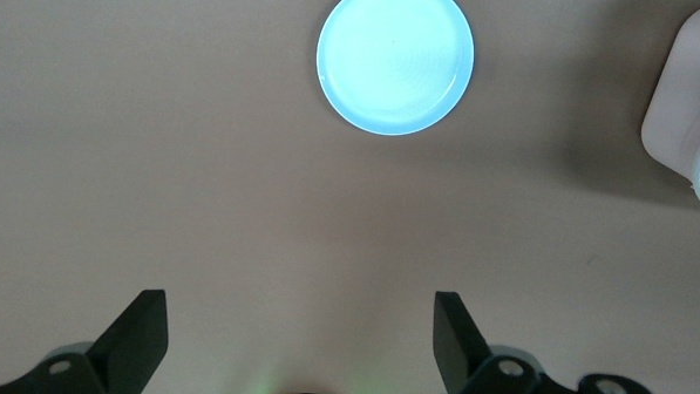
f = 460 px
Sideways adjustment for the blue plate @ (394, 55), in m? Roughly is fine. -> 0.09 m right
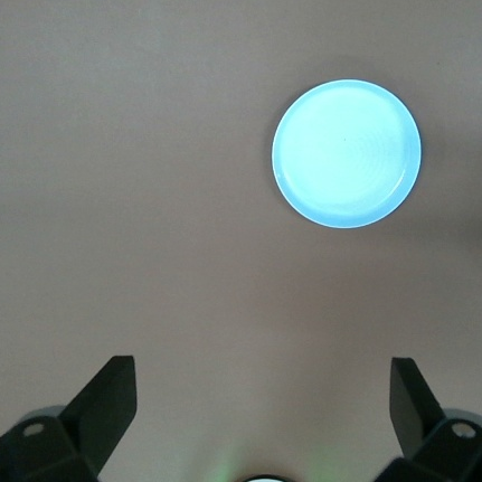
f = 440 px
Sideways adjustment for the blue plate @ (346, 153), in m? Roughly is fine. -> 0.08 m right
